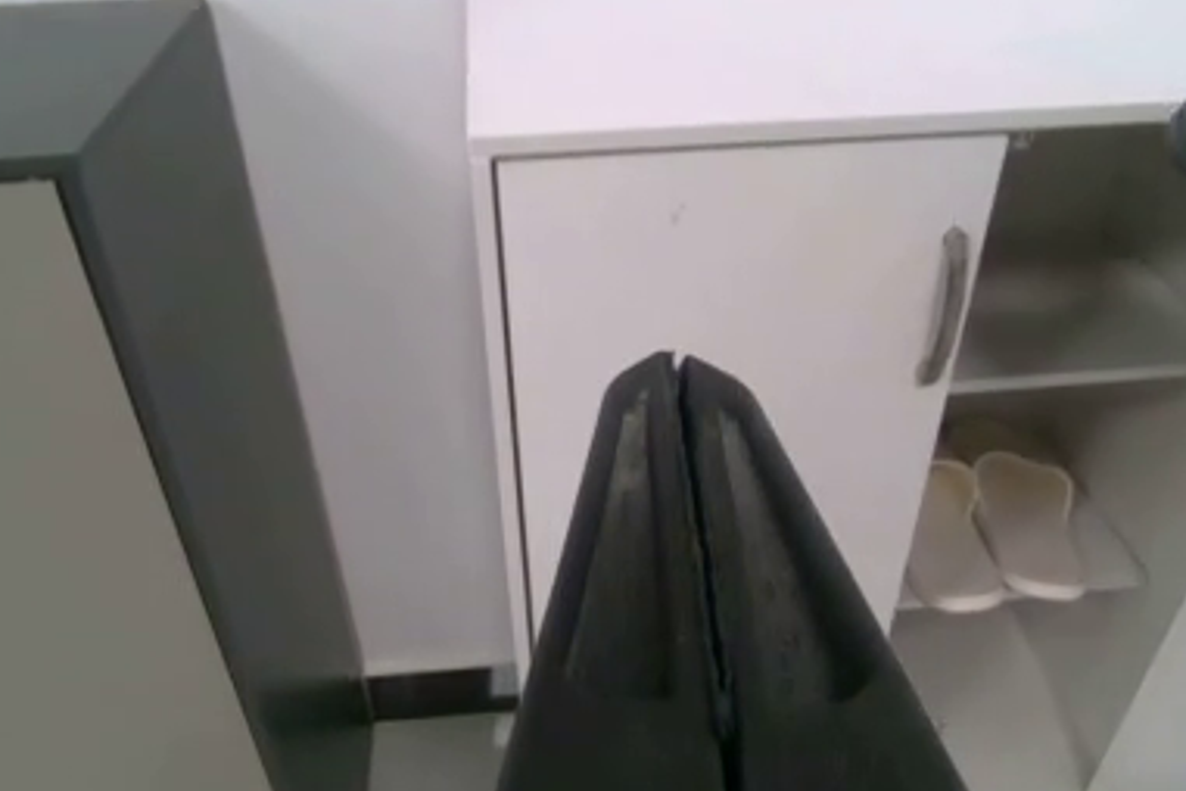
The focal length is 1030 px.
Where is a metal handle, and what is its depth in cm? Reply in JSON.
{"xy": [932, 369], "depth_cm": 48.3}
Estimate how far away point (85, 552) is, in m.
0.499
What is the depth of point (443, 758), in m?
0.949
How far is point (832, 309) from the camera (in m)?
0.459
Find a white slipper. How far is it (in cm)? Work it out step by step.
Position in the image: (1022, 484)
Edges: (983, 532), (1069, 521)
Size in pixels = sqrt((1069 - 983)**2 + (532 - 521)**2) = 87 px
Actual size ~ 6.4 cm
Distance = focal length * actual size / size in pixels = 1030 * 6.4 / 87 = 75.8 cm
